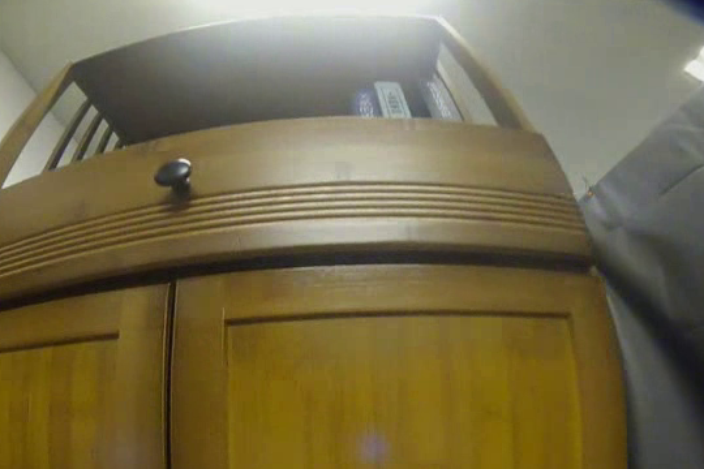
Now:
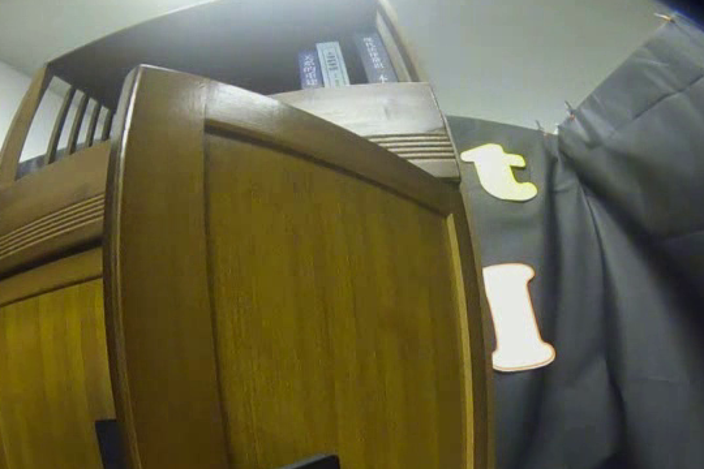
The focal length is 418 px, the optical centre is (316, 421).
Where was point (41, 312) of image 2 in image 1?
out of view
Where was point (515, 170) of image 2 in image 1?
hidden
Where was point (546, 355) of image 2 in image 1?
hidden
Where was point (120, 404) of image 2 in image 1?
moved
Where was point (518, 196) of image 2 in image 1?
hidden
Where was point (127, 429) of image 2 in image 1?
moved
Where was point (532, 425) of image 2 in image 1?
out of view
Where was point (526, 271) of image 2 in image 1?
hidden
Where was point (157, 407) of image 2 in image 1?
moved
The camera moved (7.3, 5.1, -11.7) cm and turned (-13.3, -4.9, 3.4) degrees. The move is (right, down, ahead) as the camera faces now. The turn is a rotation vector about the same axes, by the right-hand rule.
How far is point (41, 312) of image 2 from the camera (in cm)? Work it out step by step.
In image 1: out of view, so can't triangulate
Estimated depth ≈ 36.3 cm
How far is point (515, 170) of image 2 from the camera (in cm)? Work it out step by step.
In image 1: hidden, so can't triangulate
Estimated depth ≈ 97.2 cm
